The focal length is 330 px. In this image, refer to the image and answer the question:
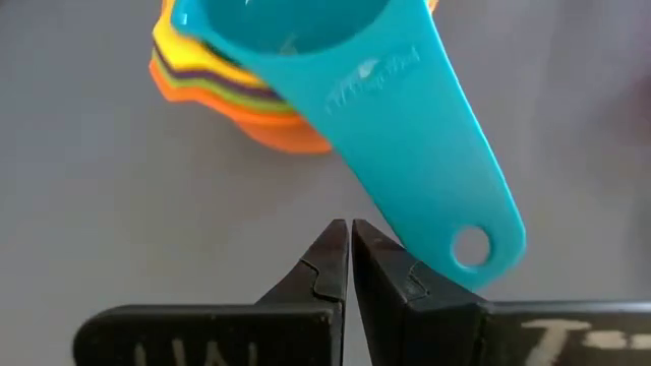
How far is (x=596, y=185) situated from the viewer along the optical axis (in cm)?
13.7

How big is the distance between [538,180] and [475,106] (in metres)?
0.041

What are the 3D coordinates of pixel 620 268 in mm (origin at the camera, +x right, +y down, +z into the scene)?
(116, 33, 129)

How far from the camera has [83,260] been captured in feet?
0.496

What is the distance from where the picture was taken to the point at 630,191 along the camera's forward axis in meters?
0.135

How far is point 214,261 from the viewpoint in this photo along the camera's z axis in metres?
0.145

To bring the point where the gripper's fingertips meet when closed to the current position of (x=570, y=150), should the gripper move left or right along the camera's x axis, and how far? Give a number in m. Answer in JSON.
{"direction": "right", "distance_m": 0.094}

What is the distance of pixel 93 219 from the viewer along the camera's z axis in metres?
0.155

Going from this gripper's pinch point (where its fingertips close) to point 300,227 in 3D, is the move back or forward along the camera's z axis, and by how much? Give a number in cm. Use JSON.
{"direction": "forward", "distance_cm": 3.5}

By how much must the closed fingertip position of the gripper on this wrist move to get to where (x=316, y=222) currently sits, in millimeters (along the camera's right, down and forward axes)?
(-14, -3, 35)

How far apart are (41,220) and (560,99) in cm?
24.6

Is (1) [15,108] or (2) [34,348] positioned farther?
(1) [15,108]

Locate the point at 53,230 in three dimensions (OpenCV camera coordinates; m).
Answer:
(-0.128, 0.021, 0.156)

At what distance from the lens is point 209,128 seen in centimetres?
15.8

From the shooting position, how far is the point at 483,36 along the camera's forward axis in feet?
0.509

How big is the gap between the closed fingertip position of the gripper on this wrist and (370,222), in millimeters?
34

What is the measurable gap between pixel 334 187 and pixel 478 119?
7.1 centimetres

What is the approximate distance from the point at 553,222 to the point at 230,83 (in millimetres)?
135

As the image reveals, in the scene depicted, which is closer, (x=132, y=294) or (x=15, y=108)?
(x=132, y=294)

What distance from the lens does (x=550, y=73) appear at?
148 mm

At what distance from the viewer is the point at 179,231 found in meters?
0.149

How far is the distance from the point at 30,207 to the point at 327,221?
144 mm

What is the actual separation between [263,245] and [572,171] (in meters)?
0.134

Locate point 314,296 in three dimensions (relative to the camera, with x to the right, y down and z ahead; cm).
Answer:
(-0.2, 2.0, 6.1)
